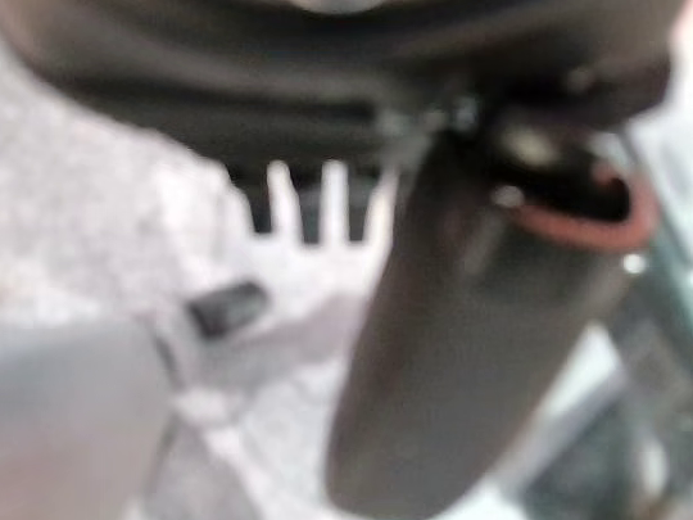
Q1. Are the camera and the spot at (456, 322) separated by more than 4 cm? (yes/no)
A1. Yes.

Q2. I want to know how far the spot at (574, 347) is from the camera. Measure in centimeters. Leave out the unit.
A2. 6.0

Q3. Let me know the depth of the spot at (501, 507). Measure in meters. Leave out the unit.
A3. 0.582

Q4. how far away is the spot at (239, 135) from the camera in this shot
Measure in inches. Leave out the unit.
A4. 2.6

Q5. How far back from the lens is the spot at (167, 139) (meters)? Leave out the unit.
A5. 0.066

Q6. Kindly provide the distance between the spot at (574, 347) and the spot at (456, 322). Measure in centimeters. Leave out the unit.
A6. 1.9

